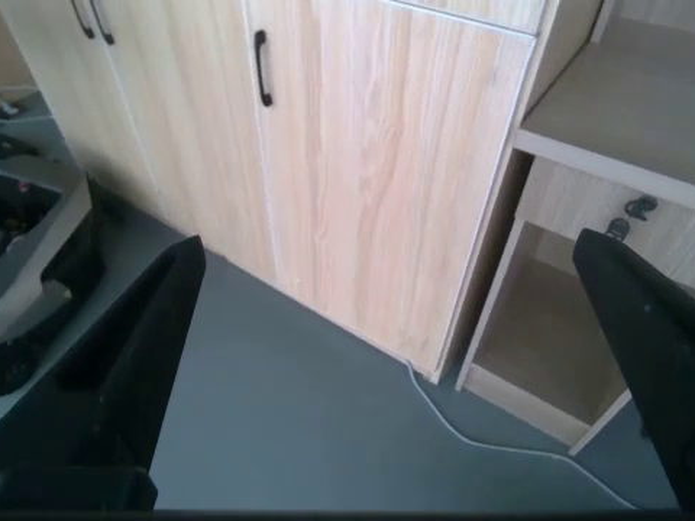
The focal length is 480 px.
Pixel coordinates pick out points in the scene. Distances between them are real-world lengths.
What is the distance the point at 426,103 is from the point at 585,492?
821mm

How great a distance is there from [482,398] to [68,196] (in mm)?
1033

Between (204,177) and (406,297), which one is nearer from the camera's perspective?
(406,297)

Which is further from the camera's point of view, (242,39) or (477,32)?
(242,39)

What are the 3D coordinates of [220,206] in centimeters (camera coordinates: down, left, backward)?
(-11.9, 28.1, -104.7)

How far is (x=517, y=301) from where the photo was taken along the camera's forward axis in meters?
1.08

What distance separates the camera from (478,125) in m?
0.61

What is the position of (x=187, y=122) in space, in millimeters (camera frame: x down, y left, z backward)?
(-269, 313, -923)

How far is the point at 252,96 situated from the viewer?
0.79 meters

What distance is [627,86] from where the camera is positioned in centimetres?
65.7

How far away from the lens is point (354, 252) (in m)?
0.90

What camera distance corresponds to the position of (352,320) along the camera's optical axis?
1042mm

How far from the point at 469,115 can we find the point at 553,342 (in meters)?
0.62

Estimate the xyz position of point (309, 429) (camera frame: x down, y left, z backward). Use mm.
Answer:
(359, 82, -995)

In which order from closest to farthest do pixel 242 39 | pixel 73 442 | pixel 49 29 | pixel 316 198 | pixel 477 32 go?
pixel 73 442 < pixel 477 32 < pixel 242 39 < pixel 316 198 < pixel 49 29

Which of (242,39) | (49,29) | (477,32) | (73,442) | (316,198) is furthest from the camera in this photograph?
(49,29)

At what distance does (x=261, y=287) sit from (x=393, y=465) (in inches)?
21.47

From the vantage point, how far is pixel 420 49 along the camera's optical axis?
1.931 ft

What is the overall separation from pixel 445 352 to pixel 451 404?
0.17m

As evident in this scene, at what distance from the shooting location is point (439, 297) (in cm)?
85.0

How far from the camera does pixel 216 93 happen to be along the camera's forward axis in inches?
32.70

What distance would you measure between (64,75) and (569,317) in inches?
49.65

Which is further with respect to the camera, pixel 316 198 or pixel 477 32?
pixel 316 198
